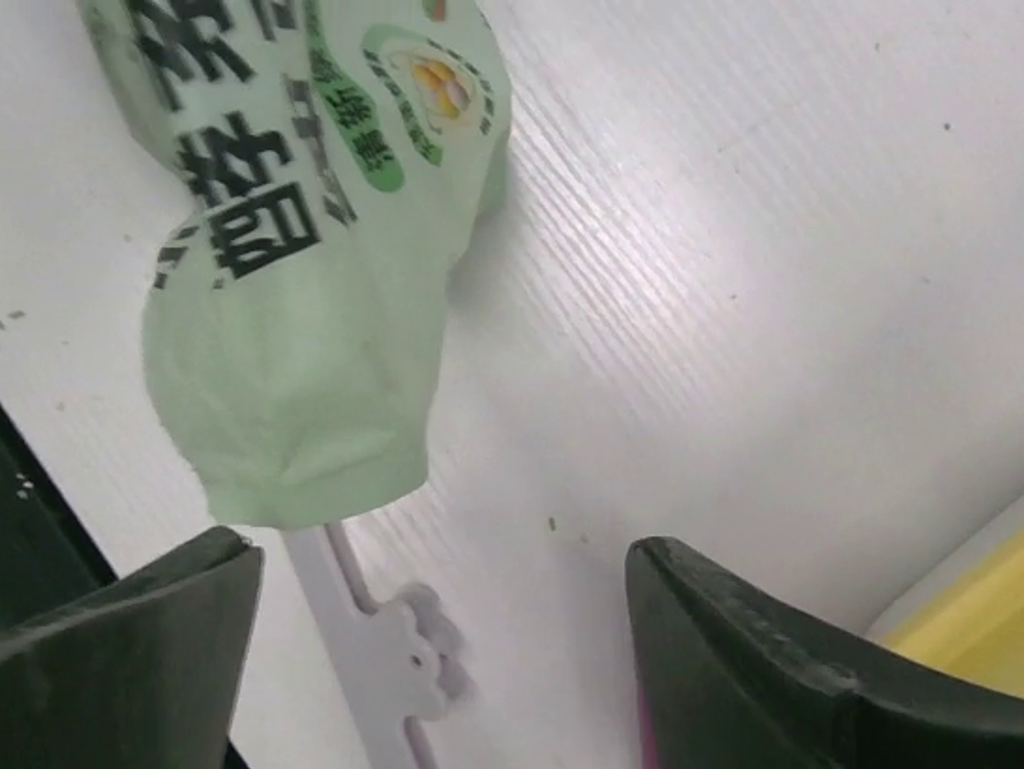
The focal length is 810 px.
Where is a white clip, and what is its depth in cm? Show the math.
Pixel: (391, 638)
Endpoints: (347, 701), (452, 660)
Span in the image = √((452 − 347)² + (701 − 660)²) = 113 px
True span ≈ 4.3 cm
Distance = focal length × true span / span in the image = 810 × 4.3 / 113 = 30.8 cm
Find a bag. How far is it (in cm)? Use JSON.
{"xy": [274, 111], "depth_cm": 12.6}
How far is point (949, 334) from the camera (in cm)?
27.2
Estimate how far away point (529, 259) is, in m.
0.29
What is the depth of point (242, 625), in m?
0.14
